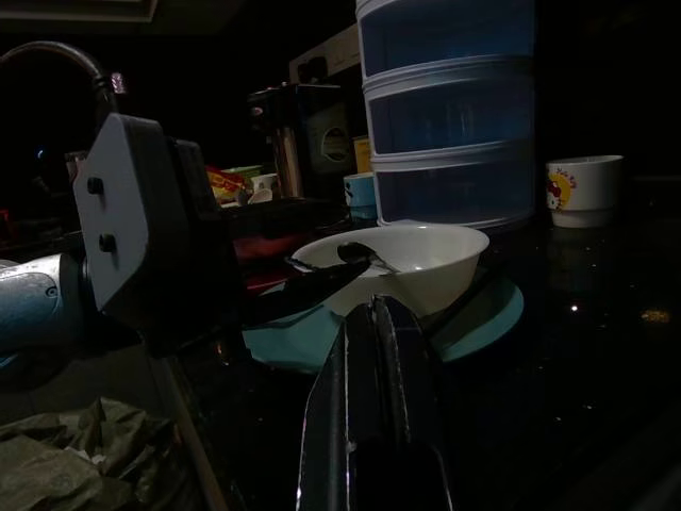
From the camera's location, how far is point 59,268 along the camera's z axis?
18.4cm

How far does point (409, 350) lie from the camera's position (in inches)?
3.20

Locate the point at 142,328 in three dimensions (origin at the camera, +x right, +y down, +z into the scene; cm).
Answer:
(-7.2, 2.9, 15.4)

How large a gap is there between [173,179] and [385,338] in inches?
3.47

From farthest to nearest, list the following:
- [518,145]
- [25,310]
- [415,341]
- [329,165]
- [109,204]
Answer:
[329,165]
[518,145]
[25,310]
[109,204]
[415,341]

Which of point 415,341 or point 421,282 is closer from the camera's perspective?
point 415,341

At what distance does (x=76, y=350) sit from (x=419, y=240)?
0.287 meters

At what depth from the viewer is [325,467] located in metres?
0.063

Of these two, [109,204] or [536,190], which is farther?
[536,190]

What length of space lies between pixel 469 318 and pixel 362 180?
1.699 ft

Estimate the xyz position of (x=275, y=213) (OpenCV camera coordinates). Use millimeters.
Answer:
(-30, -16, 199)

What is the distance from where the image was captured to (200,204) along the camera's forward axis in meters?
0.151

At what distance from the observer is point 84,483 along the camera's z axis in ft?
2.751

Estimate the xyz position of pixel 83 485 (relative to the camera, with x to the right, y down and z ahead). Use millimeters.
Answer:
(-503, 464, 835)

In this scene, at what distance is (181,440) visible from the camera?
3.315 feet

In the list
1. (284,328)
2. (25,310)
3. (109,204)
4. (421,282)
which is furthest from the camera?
(284,328)

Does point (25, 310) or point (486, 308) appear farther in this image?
point (486, 308)

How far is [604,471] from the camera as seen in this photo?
182mm

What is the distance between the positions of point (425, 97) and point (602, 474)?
477 millimetres

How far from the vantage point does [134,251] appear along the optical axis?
0.404ft

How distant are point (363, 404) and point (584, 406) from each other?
0.192 metres

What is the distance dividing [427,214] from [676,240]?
0.933 ft

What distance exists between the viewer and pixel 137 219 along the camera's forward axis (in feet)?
0.397
